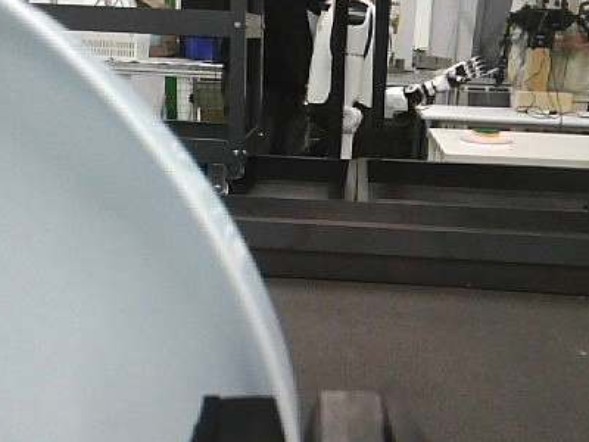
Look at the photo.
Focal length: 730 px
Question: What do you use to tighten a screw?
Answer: A screwdriver

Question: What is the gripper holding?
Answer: A pale blue, round-edged object, apparently a plate

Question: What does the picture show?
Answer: A close-up of a pale blue, round-edged object in front of a dark surface, with a workshop and a white robot in the background.

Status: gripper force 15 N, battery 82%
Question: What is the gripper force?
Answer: 15 N

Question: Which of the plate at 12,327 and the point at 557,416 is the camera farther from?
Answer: the point at 557,416

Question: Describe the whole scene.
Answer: A large pale blue object with a curved rim fills the left side, above a dark surface, with the gripper's tips at the bottom edge. Behind it are black metal frames and shelving. Further back are a white robot with an outstretched black-and-white hand and white tables.

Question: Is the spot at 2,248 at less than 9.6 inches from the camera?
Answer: yes

